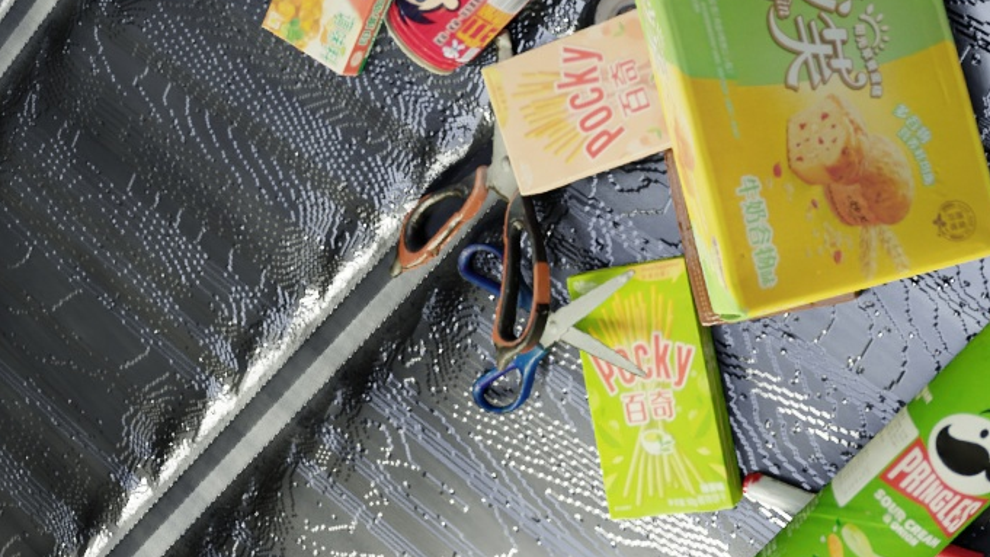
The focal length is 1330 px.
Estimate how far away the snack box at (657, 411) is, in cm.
83.9
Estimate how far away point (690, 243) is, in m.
0.794
